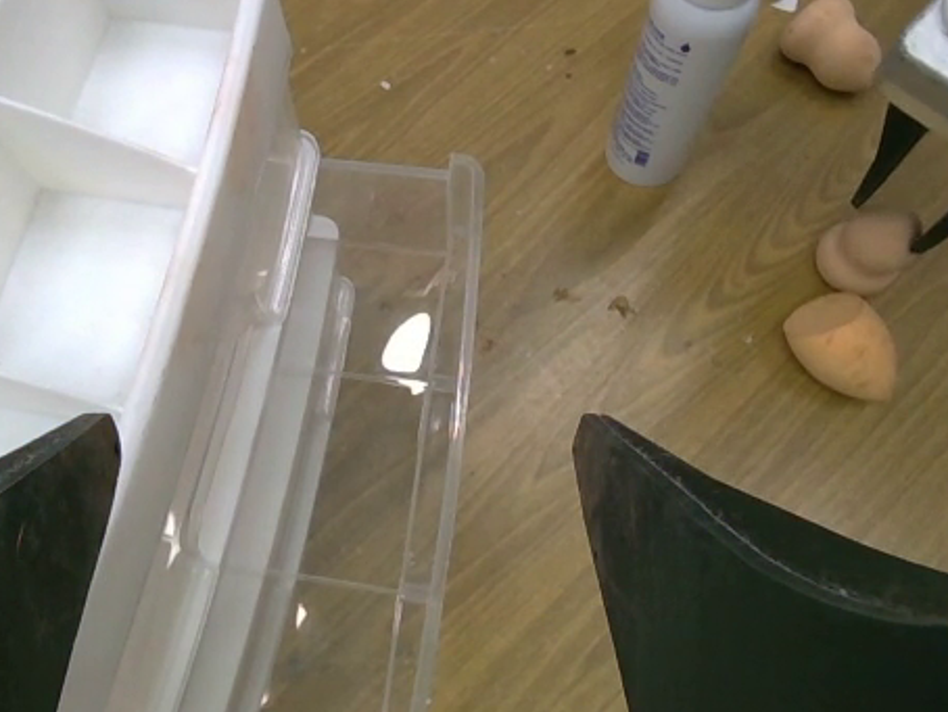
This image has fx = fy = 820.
In a 1x2 grid whose cells are indexed by increasing x, which cell contains the peach egg-shaped sponge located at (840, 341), column 0 or column 1?

column 1

Measuring x from the photo's centre, increasing to the right, is the peach egg-shaped sponge's horizontal error positive or negative?

positive

